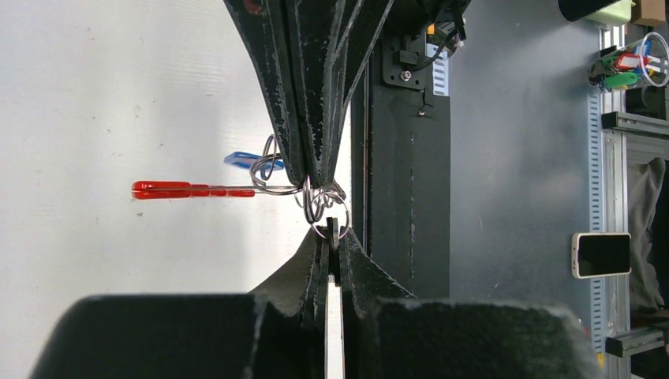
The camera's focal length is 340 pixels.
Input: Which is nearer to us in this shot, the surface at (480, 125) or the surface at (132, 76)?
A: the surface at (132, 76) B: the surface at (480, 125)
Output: A
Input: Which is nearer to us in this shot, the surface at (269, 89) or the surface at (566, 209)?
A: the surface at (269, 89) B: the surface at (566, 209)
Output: A
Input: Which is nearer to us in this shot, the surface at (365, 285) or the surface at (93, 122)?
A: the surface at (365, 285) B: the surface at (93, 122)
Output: A
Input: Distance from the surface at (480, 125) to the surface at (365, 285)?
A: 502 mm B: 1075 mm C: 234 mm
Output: A
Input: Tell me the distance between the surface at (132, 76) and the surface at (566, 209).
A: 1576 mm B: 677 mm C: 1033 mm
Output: B
